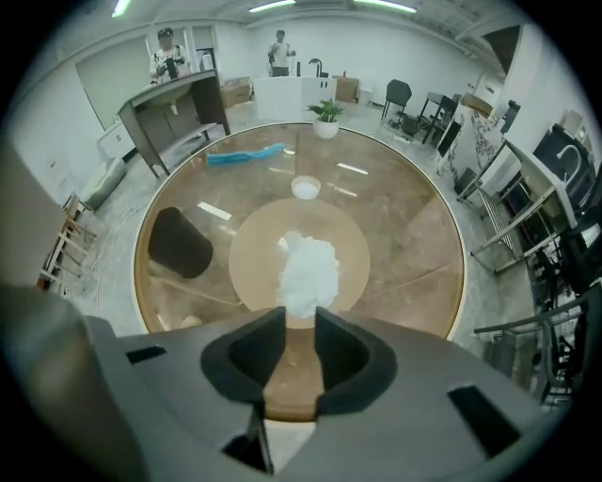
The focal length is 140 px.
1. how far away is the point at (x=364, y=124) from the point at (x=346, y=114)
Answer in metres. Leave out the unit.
0.52
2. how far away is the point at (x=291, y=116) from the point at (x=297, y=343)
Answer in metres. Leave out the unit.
2.11
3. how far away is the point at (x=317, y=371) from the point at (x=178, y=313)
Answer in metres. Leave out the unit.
0.60
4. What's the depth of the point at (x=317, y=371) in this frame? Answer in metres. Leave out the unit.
0.39
